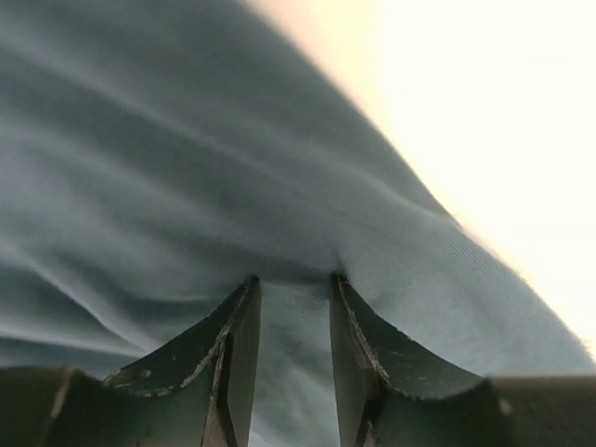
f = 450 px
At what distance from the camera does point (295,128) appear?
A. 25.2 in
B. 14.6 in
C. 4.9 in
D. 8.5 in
C
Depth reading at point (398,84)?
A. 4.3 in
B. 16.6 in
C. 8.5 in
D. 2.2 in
A
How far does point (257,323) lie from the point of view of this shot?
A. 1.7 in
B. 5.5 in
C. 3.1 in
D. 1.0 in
B
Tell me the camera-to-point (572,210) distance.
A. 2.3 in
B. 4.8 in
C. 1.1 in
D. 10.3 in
B
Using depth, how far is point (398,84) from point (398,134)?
0.5 in.
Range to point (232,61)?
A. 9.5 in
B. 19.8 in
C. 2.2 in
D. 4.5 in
D
